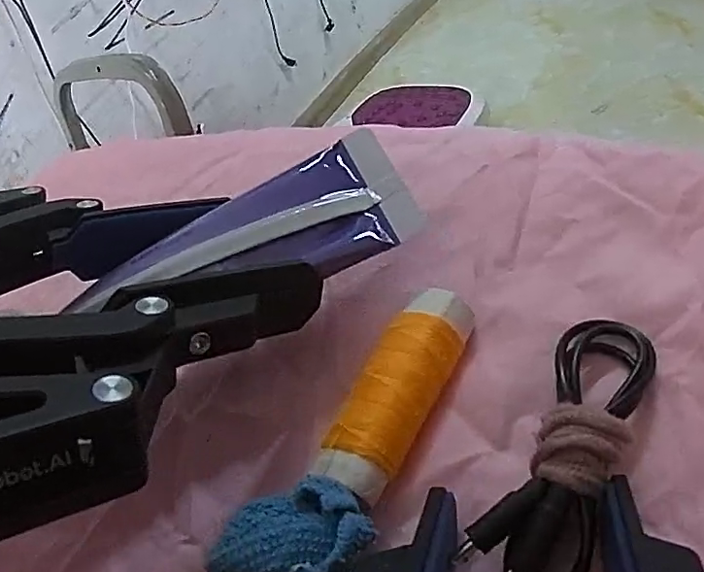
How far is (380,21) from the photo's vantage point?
193.4 cm

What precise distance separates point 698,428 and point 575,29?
2.009 meters

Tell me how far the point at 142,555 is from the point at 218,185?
0.146 metres

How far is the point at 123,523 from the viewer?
0.151m

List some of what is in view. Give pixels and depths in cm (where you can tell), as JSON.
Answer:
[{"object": "orange thread spool", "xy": [401, 393]}, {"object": "crumpled blue knit scrap", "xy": [280, 549], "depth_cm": 10.2}, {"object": "tube", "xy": [328, 199], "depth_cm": 16.1}, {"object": "coiled black cable", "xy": [605, 364]}]

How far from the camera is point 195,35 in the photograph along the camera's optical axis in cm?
127.6

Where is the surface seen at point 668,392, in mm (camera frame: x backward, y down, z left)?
(-121, 24, -72)

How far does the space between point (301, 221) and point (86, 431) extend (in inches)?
3.55

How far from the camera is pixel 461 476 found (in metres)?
0.127

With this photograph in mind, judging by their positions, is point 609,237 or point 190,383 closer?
point 609,237

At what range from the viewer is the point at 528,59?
1714 mm

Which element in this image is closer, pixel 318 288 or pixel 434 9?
pixel 318 288

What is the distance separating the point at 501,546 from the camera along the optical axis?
0.113m

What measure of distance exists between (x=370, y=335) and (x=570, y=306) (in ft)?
0.178

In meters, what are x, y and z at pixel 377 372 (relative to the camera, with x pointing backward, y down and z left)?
(-0.139, 0.020, -0.006)

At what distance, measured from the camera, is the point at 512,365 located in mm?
141

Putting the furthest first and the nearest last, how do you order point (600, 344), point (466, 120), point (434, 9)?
point (434, 9) > point (466, 120) > point (600, 344)

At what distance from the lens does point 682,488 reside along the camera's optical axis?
10.5 centimetres
